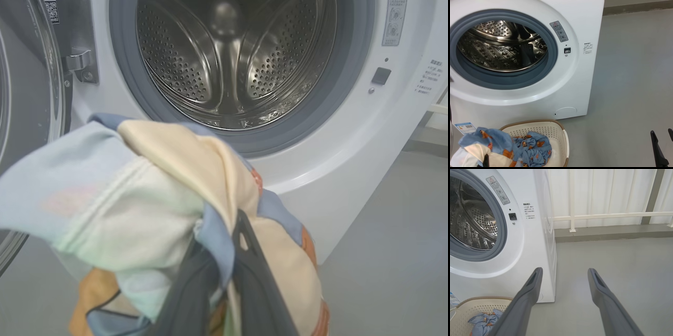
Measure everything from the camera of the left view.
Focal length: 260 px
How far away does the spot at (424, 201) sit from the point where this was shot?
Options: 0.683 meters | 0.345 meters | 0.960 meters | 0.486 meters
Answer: 0.960 meters
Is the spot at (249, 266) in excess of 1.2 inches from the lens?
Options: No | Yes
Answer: Yes
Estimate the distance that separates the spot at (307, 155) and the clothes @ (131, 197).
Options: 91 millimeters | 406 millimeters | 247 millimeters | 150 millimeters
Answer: 406 millimeters
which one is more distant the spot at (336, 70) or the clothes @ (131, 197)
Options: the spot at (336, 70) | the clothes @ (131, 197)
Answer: the spot at (336, 70)
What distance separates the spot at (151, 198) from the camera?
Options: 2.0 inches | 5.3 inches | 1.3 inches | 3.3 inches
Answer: 3.3 inches
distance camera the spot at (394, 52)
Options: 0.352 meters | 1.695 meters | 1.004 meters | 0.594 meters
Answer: 0.352 meters
